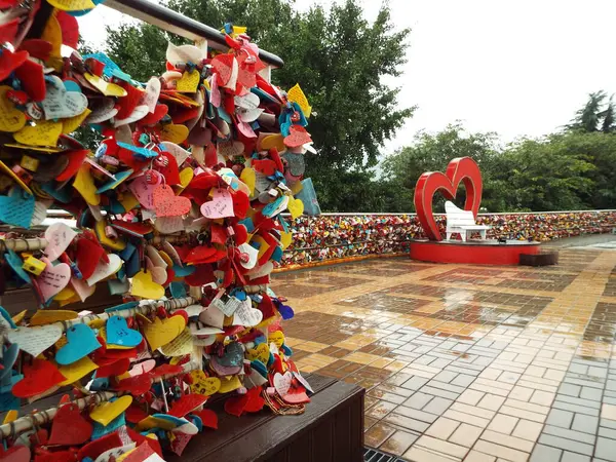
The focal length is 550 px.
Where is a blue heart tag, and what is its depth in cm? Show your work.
Position in the image: (77, 345)
Edges: (58, 362), (93, 331)
Size in pixels = √((93 − 58)² + (362 − 331)²) = 47 px
Physical size ≈ 8.8 cm
Depth = focal length × physical size ÷ size in pixels = 550 × 8.8 ÷ 47 = 103.0 cm
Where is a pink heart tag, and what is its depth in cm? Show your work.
Position in the image: (53, 278)
Edges: (43, 299), (63, 263)
Size in pixels = √((63 − 43)² + (299 − 263)²) = 41 px
Physical size ≈ 7.1 cm
Depth = focal length × physical size ÷ size in pixels = 550 × 7.1 ÷ 41 = 95.2 cm
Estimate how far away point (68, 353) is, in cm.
99.1
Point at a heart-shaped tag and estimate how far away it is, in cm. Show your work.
Position in the image: (35, 338)
Edges: (8, 340), (61, 336)
Size in pixels = √((61 − 8)² + (340 − 336)²) = 53 px
Physical size ≈ 9.1 cm
Depth = focal length × physical size ÷ size in pixels = 550 × 9.1 ÷ 53 = 94.4 cm
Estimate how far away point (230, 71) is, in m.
1.305
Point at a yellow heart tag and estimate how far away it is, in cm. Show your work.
Position in the image: (40, 133)
Edges: (14, 138), (61, 129)
Size in pixels = √((61 − 14)² + (138 − 129)²) = 48 px
Physical size ≈ 8.0 cm
Depth = focal length × physical size ÷ size in pixels = 550 × 8.0 ÷ 48 = 91.7 cm
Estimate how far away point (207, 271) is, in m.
1.296
